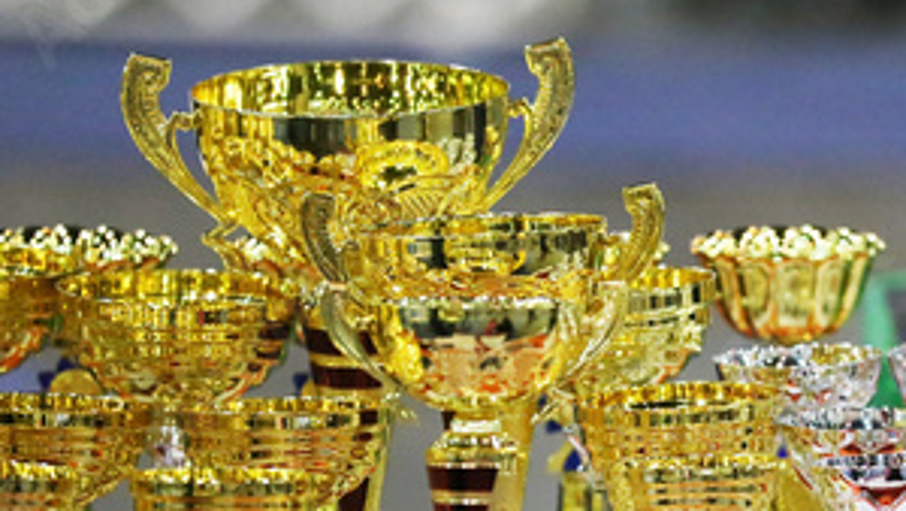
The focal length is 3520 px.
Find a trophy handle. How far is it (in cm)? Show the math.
Position in the image: (164, 131)
Opposite edges: (128, 61), (215, 234)
Size in the image = √((215 - 128)² + (234 - 61)²) = 194 px
Actual size ≈ 11.7 cm
Distance from the camera = focal length × actual size / size in the image = 3520 × 11.7 / 194 = 212.3 cm
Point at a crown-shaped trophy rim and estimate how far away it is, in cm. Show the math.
Position in the image: (348, 68)
Opposite edges: (191, 92), (508, 86)
Size in the image = √((508 - 191)² + (92 - 86)²) = 317 px
Actual size ≈ 19.9 cm
Distance from the camera = focal length × actual size / size in the image = 3520 × 19.9 / 317 = 221.0 cm
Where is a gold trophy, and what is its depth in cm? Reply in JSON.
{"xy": [369, 185], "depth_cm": 210.2}
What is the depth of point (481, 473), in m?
1.89
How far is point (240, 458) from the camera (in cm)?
193.1
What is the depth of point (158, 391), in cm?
204.5
